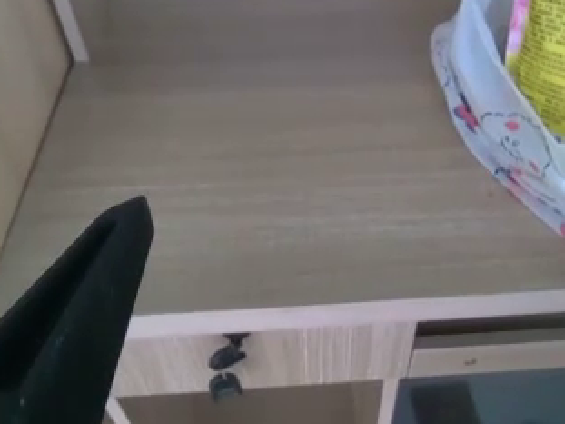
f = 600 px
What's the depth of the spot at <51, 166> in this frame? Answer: around 50.9 cm
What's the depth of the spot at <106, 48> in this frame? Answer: around 62.1 cm
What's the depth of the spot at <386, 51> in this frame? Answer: around 60.3 cm
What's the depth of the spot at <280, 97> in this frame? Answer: around 55.8 cm
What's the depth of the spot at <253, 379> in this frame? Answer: around 49.2 cm
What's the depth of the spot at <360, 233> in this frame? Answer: around 44.5 cm
